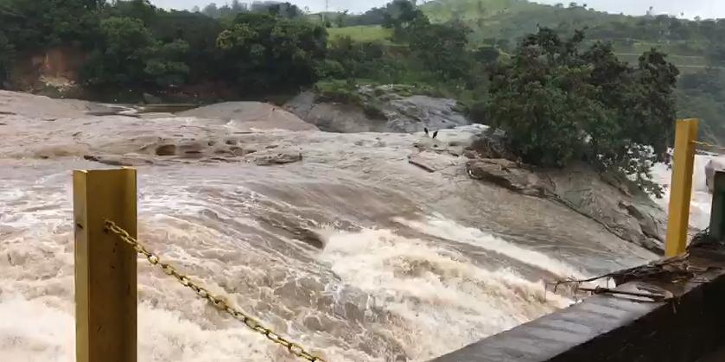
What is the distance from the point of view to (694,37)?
3606 centimetres

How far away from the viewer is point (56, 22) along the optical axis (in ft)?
76.3

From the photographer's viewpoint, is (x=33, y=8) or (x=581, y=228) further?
(x=33, y=8)

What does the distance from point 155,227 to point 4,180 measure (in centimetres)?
335

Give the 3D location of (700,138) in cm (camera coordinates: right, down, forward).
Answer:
(1054, -132, 2461)

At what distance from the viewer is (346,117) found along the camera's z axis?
68.3ft

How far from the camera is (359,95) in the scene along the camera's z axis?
21.3 m

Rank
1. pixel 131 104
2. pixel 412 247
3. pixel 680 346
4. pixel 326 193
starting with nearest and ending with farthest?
1. pixel 680 346
2. pixel 412 247
3. pixel 326 193
4. pixel 131 104

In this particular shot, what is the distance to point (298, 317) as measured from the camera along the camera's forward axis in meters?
6.17

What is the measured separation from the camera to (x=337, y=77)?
24344mm

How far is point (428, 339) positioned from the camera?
6.33 metres

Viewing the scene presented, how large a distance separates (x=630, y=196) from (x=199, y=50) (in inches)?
574

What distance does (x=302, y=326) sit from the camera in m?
6.07

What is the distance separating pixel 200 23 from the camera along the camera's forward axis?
25078mm

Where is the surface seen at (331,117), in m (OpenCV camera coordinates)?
(-0.83, -1.68, 21.05)

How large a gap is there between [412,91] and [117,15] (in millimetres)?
9840

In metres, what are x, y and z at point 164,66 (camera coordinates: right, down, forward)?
(-5.72, -3.32, 22.80)

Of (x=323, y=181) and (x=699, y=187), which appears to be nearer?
(x=323, y=181)

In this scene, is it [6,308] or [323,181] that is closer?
[6,308]

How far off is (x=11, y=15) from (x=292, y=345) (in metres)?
23.5

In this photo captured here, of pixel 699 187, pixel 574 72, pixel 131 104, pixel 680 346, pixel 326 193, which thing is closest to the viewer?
pixel 680 346

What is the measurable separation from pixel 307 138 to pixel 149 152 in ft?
10.7

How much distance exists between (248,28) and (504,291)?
671 inches
